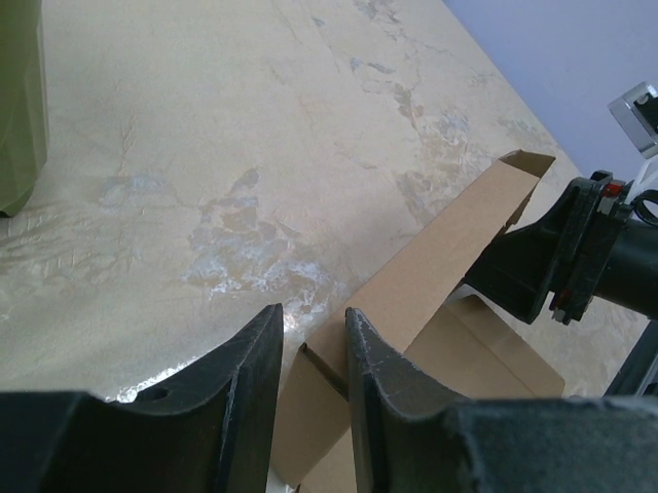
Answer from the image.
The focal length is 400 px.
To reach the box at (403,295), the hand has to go right.
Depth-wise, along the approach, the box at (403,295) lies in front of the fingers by 1.6 cm.
